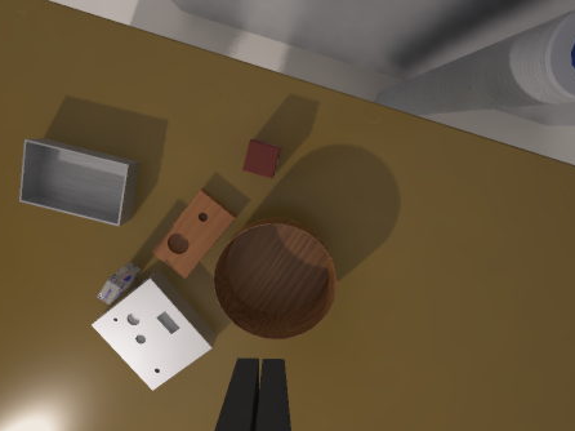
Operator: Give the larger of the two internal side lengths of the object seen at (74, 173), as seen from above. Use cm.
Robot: Around 11.1 cm.
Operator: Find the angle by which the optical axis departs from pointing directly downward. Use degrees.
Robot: Around 13 deg.
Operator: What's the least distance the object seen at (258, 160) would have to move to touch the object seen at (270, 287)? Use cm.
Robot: Around 4.3 cm.
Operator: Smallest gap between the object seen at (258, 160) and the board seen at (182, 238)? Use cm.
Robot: Around 5.0 cm.
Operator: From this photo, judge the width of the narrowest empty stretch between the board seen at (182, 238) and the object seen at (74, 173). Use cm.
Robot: Around 4.3 cm.
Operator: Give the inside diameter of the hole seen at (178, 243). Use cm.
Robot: Around 2.5 cm.
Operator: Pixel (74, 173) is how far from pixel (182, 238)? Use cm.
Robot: Around 14.6 cm.
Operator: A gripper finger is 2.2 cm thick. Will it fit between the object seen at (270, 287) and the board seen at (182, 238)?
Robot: No.
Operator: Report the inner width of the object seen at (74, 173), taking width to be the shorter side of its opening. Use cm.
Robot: Around 6.6 cm.
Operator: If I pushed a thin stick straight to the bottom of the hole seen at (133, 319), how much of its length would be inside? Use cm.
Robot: Around 0.4 cm.
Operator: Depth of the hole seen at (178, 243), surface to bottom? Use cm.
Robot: Around 1.0 cm.
